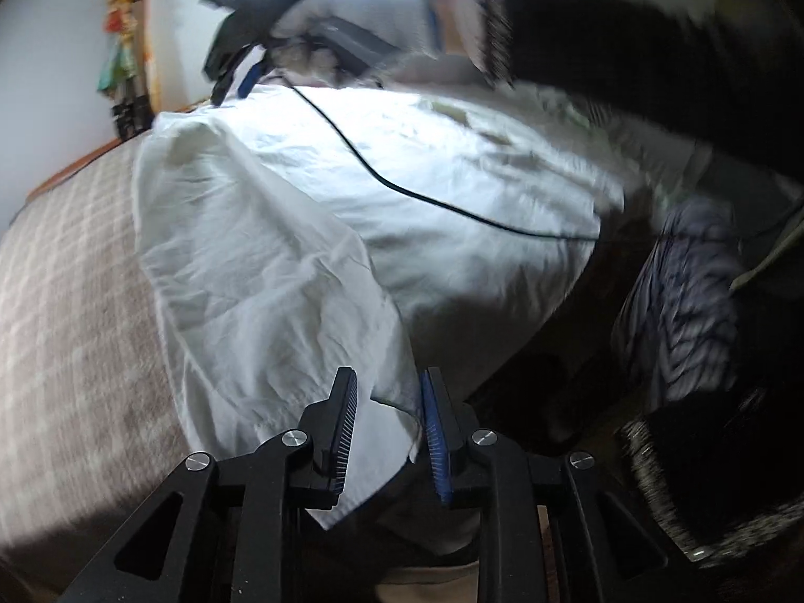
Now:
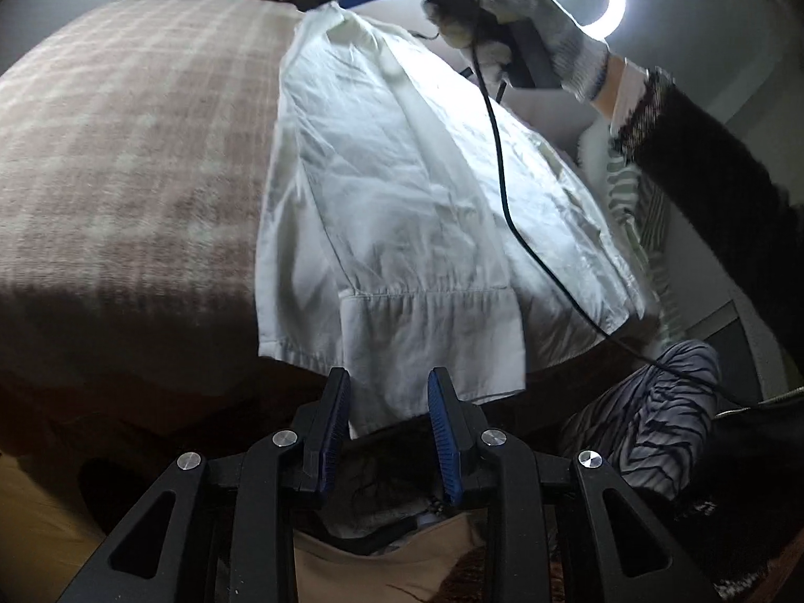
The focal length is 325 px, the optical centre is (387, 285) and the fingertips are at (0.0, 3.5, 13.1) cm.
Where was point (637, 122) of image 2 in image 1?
[493, 44]
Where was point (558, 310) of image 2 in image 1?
[503, 287]
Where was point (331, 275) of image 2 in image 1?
[241, 419]
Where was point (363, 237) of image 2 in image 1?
[248, 372]
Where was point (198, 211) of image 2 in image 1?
[139, 418]
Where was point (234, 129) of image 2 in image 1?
[133, 323]
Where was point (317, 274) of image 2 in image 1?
[232, 424]
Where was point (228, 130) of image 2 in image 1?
[129, 328]
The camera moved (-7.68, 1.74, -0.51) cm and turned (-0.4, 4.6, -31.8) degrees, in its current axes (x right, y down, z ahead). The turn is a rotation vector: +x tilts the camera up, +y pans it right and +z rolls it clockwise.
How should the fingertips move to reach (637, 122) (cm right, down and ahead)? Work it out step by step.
Same point in image 1: (493, 44)
Lens distortion: too large to triangulate
Depth ≈ 17.8 cm
Right of the camera ≈ 20.4 cm
Down from the camera ≈ -13.2 cm
From the fingertips = (right, down, depth) − fingertips = (20.4, -13.2, 17.8) − (0.0, 3.5, 13.1) = (20.4, -16.7, 4.7) cm
Between the fingers? no
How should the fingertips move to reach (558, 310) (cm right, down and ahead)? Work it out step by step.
Same point in image 1: (503, 287)
Lens distortion: too large to triangulate
Depth ≈ 21.6 cm
Right of the camera ≈ 12.6 cm
Down from the camera ≈ 1.9 cm
From the fingertips = (right, down, depth) − fingertips = (12.6, 1.9, 21.6) − (0.0, 3.5, 13.1) = (12.6, -1.6, 8.5) cm
Between the fingers? no
